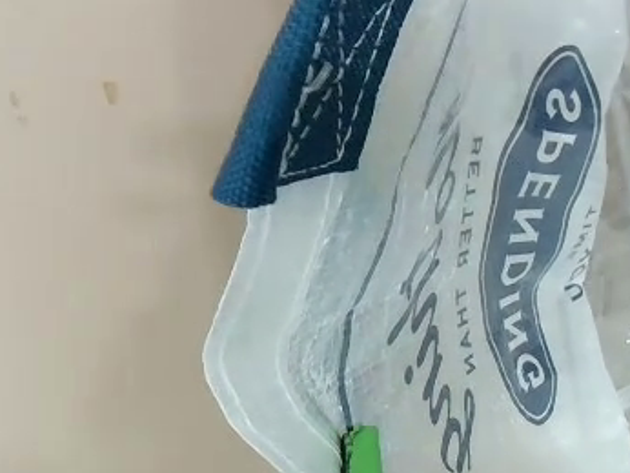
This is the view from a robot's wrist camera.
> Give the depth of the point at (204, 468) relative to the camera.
356 mm
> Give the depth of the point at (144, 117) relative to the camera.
340 mm
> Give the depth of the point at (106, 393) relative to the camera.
354 mm
